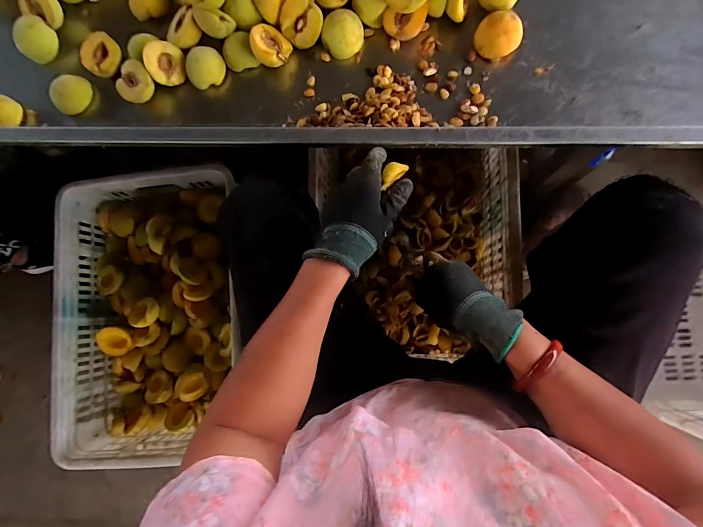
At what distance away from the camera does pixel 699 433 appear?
64.2 centimetres

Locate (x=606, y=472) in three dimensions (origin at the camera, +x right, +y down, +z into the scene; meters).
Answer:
(0.198, 0.163, 0.292)

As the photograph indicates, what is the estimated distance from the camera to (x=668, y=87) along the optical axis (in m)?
0.492

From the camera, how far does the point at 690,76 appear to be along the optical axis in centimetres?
48.9

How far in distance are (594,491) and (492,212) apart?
1.813 ft

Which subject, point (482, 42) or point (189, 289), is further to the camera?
point (189, 289)

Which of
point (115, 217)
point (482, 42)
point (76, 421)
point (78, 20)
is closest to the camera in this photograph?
point (482, 42)

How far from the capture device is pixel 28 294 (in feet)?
3.167

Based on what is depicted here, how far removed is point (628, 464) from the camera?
1.022 feet

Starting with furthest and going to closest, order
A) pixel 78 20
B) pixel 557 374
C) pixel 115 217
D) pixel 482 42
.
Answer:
pixel 115 217 > pixel 78 20 > pixel 482 42 > pixel 557 374

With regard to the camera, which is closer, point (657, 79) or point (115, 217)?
point (657, 79)

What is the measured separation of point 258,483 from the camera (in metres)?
0.265

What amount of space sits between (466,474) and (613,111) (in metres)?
0.486

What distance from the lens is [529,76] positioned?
515 mm

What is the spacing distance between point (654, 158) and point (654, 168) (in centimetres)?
2.2

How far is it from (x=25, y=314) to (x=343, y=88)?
1.012 metres

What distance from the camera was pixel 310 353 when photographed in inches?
15.24

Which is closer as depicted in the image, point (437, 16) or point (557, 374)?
point (557, 374)

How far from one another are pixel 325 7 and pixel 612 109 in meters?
0.409

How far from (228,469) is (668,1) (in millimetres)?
758

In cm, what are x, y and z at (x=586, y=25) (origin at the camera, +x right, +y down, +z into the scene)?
(32.2, -32.6, 51.5)

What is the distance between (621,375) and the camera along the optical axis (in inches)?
15.84

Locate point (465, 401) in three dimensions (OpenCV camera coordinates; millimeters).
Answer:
(125, 152, 414)
